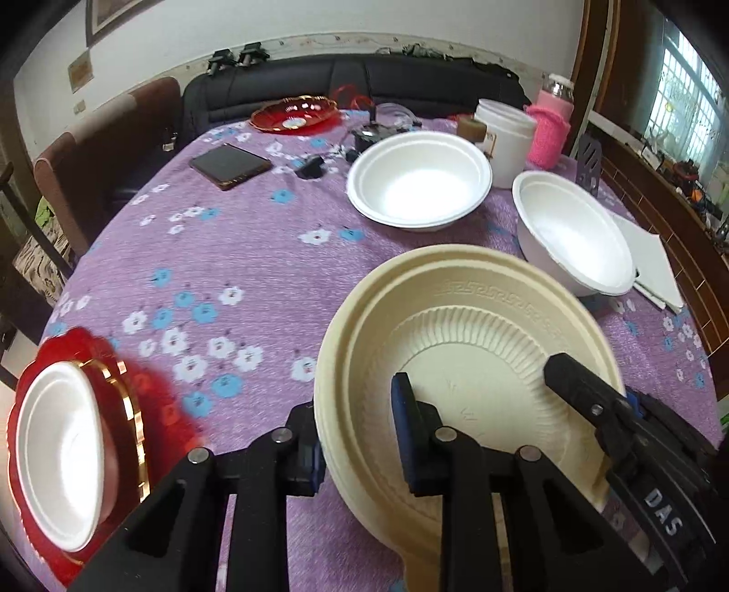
The scene depth at pixel (570, 437) is 0.099 m.
Pixel (299, 253) sits 0.228 m from the camera.
The vector from pixel (488, 303) to pixel (570, 437) has a length of 0.087 m.
Pixel (325, 523) and pixel (313, 503) are 0.013 m apart.
From the camera's viewpoint, the closer of pixel (488, 303) and pixel (591, 301) is pixel (488, 303).
